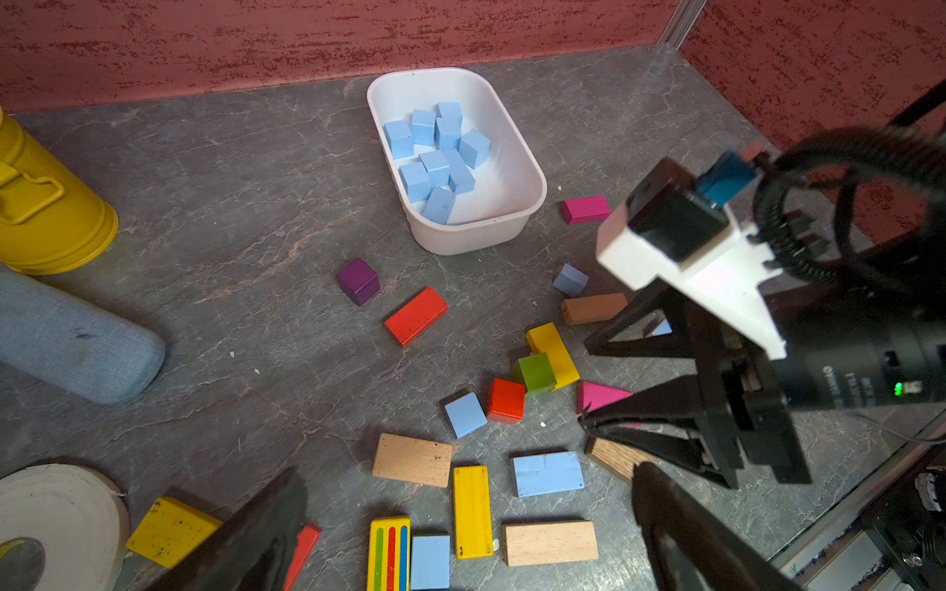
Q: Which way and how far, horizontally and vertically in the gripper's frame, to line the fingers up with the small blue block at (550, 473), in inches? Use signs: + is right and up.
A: (2.8, -6.8)
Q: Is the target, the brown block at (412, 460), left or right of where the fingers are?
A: left
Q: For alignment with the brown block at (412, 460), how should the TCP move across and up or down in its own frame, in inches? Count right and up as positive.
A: (-1.8, -5.6)
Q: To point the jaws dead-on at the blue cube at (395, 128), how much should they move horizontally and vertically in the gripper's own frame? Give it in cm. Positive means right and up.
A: (-9.4, 7.2)
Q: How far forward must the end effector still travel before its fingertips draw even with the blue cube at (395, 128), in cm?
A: 40.9
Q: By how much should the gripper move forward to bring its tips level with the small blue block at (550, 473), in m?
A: 0.128
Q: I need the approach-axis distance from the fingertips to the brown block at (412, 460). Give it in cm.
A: 11.6
